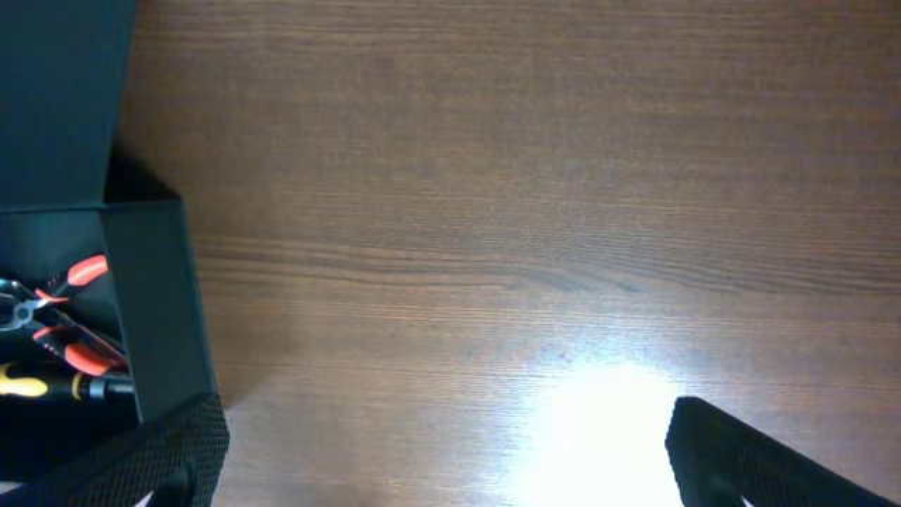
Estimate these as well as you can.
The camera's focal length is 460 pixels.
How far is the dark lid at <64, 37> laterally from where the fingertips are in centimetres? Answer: left: 24.9
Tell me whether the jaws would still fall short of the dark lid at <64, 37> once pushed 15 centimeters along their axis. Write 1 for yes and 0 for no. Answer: 1
